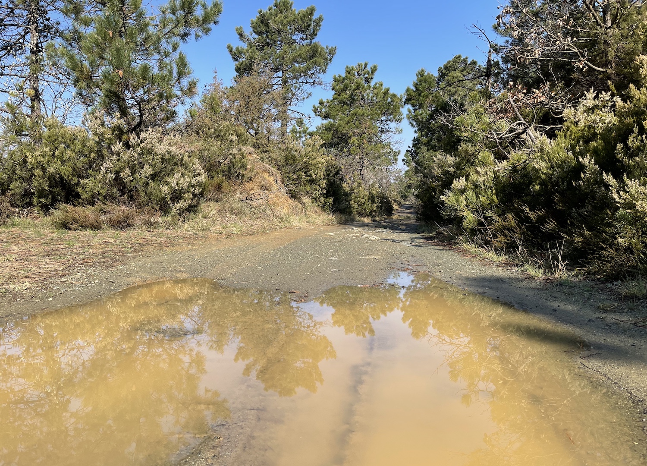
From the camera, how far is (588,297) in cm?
543

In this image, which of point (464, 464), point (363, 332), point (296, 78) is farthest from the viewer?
point (296, 78)

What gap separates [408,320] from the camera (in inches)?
189

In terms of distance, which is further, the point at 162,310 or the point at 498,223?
the point at 498,223

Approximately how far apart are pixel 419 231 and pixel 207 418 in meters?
15.8

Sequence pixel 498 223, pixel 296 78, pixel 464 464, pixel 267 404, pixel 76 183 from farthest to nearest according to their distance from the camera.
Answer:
pixel 296 78, pixel 76 183, pixel 498 223, pixel 267 404, pixel 464 464

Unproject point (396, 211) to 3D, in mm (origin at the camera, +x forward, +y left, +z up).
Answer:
(46094, -8934, 2678)

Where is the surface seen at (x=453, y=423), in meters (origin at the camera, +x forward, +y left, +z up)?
(2.61, -0.91, -1.32)

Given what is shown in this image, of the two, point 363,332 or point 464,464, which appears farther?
point 363,332

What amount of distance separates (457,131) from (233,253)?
9129mm

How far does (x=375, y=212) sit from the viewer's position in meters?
28.9

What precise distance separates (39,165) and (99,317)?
342 inches

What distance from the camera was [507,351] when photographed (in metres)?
3.78

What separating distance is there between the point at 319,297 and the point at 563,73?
10779 mm

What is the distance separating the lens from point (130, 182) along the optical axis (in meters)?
11.2

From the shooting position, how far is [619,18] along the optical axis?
32.5ft

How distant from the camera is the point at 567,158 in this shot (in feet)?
24.7

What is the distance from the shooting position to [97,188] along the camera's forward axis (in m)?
10.6

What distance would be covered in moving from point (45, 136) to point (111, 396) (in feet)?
36.0

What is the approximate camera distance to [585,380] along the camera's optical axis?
314cm

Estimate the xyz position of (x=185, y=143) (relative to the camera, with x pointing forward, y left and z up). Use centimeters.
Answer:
(1483, 547, 352)

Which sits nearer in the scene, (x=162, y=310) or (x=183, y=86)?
(x=162, y=310)

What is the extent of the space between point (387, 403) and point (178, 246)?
7583 millimetres
